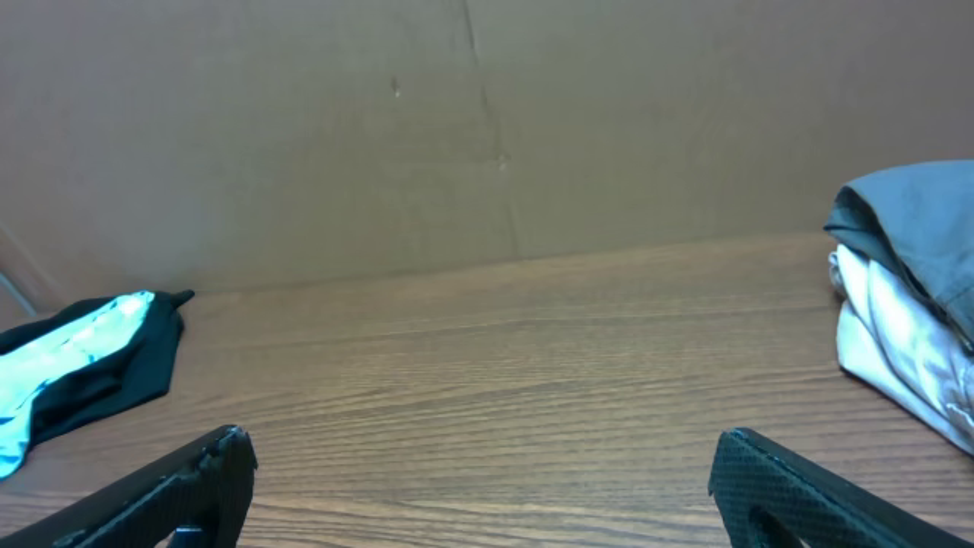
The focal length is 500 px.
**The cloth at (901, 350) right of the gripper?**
yes

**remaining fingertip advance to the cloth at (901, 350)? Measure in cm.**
18.9

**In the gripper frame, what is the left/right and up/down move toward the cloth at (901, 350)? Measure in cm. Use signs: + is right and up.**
[26.2, -10.2]

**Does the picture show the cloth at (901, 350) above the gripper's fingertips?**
yes

